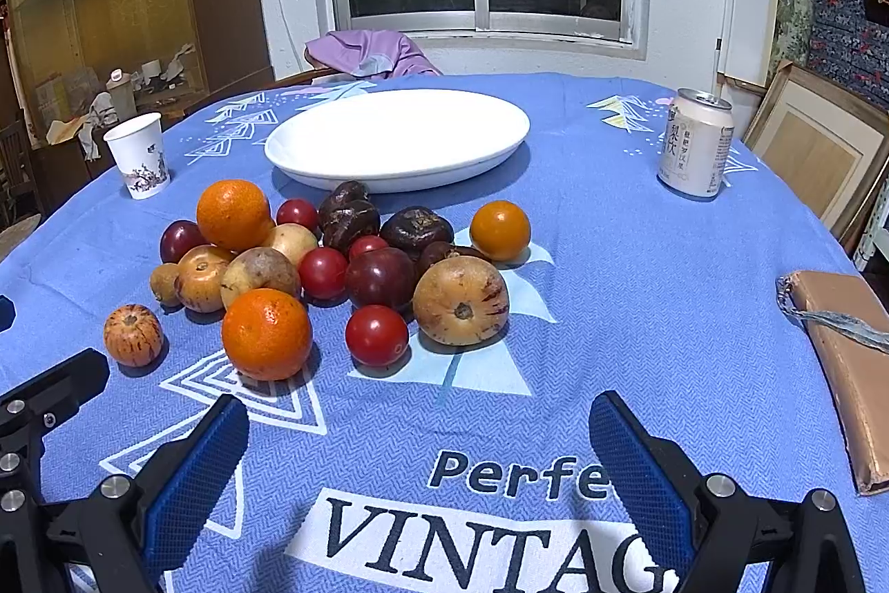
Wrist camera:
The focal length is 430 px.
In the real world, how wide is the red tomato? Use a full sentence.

A grasp on the red tomato requires a jaw opening of about 31 millimetres.

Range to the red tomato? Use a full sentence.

Looking through the camera, the red tomato is about 198 millimetres away.

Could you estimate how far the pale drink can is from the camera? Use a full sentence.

From where the picture was taken, the pale drink can is about 298 millimetres away.

